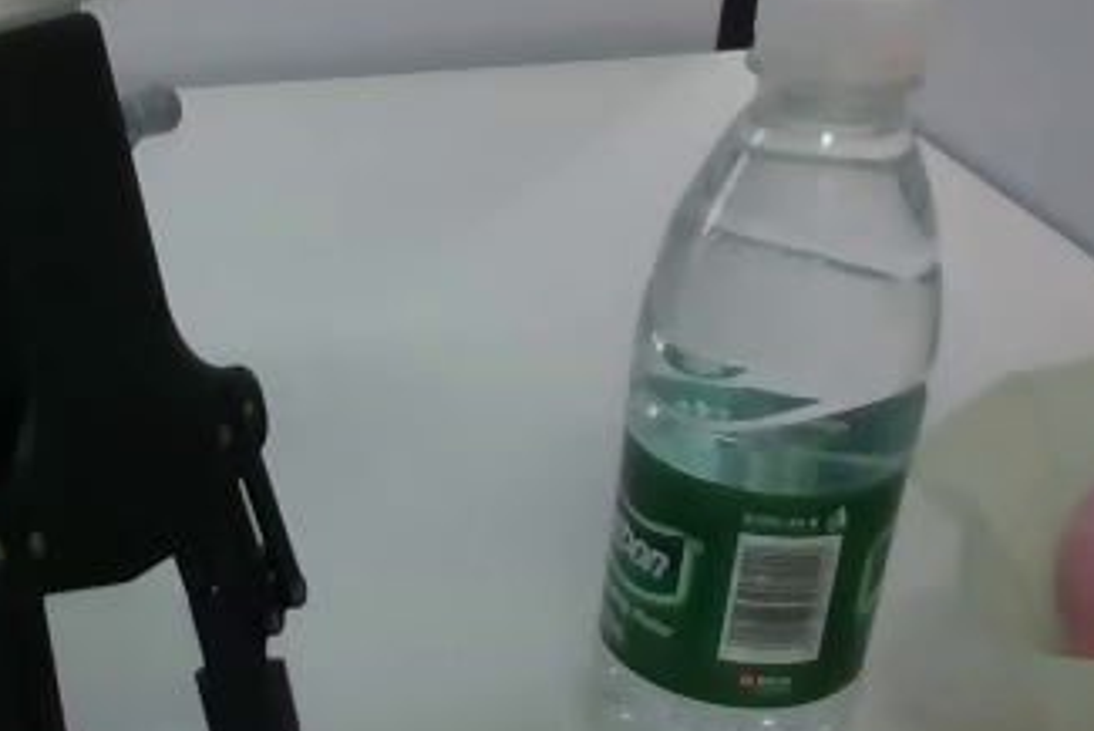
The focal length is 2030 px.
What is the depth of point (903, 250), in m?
0.388
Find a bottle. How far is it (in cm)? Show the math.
Position in the image: (789, 325)
Edge pixels: (636, 340), (923, 400)
Span in the image = √((923 - 636)² + (400 - 340)²) = 293 px
True span ≈ 5.7 cm
Distance = focal length · true span / span in the image = 2030 · 5.7 / 293 = 39.5 cm
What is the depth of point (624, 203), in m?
0.749
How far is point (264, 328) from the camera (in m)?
0.658
